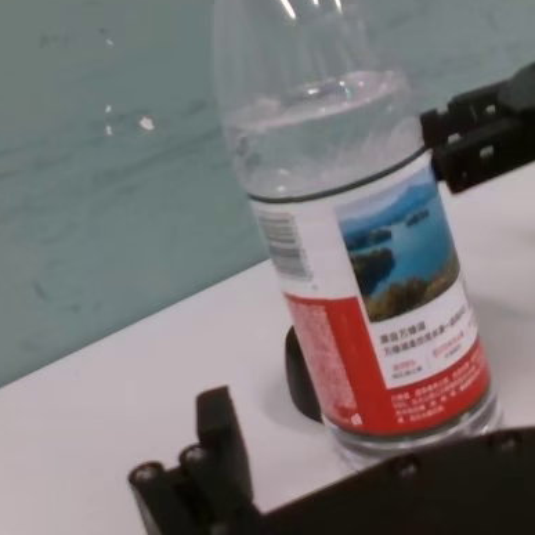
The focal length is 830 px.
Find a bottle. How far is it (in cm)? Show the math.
Pixel: (332, 165)
Endpoints: (242, 183), (420, 132)
Apparent size = sqrt((420 - 242)**2 + (183 - 132)**2) = 185 px
Real size ~ 5.9 cm
Distance = focal length * real size / apparent size = 830 * 5.9 / 185 = 26.5 cm
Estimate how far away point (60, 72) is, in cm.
52.5
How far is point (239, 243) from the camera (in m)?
0.592
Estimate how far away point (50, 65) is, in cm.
52.2
